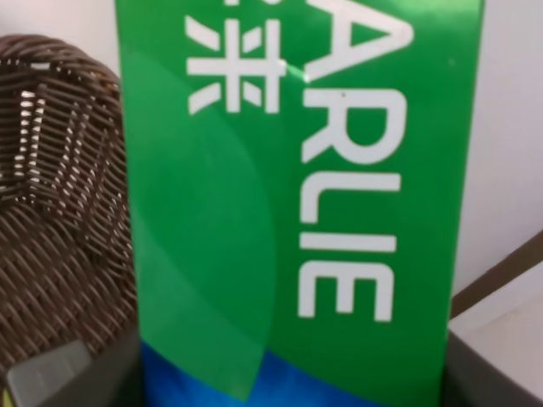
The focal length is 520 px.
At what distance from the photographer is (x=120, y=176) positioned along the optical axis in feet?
0.89

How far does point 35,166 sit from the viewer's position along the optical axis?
0.29 m

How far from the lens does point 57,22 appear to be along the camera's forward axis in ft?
1.08

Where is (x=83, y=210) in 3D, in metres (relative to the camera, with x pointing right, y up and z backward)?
(-0.105, -0.004, -0.291)

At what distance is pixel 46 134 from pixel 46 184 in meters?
0.03

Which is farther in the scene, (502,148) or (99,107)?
(99,107)

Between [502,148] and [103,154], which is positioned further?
[103,154]

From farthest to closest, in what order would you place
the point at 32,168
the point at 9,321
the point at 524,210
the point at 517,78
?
1. the point at 32,168
2. the point at 9,321
3. the point at 524,210
4. the point at 517,78

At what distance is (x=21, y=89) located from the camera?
0.858ft

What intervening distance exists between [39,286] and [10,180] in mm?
62

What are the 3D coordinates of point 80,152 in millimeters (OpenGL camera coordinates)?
(-102, 27, -279)

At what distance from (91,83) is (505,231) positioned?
8.25 inches

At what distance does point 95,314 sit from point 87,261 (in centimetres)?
3.2

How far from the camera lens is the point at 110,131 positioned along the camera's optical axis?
264mm

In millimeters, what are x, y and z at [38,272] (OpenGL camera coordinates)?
(-125, -37, -280)

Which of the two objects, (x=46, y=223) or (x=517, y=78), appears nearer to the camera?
(x=517, y=78)

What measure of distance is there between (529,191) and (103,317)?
21.7cm

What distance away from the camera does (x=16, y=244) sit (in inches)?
11.19

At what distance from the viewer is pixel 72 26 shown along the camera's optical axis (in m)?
0.32

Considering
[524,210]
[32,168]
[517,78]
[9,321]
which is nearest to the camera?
[517,78]

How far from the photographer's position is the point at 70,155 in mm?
282

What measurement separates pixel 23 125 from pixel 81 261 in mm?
79

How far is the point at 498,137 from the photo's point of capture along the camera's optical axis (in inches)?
8.51
